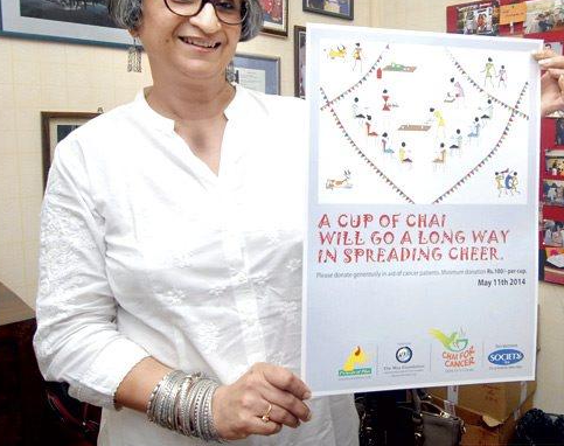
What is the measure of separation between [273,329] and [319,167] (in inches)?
11.1

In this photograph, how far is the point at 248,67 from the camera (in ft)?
7.20

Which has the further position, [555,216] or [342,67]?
[555,216]

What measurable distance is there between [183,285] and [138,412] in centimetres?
24

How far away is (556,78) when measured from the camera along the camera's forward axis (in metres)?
0.90

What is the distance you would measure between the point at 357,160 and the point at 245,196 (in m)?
0.20

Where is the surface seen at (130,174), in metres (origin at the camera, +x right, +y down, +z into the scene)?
(-0.24, -0.08, 0.86)

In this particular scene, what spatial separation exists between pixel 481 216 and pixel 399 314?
0.67ft

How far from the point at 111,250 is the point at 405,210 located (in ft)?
1.54

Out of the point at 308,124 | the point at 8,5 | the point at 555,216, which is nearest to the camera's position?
the point at 308,124

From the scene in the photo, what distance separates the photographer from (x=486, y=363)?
2.84ft

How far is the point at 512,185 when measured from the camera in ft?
2.82

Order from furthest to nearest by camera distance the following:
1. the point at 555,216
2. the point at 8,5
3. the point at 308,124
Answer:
the point at 555,216, the point at 8,5, the point at 308,124

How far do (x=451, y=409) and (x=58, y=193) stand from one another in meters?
1.92

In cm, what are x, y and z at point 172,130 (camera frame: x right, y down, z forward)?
(-18, -16, 89)

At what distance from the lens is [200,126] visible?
36.8 inches

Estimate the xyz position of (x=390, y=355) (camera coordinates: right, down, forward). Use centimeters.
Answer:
(17, 20, 84)

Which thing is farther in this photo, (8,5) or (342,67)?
(8,5)

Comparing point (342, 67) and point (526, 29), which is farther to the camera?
point (526, 29)

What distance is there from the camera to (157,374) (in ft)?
2.66

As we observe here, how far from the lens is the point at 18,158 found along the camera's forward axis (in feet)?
5.41

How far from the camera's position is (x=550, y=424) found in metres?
2.14

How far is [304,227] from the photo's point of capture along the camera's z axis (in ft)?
2.62
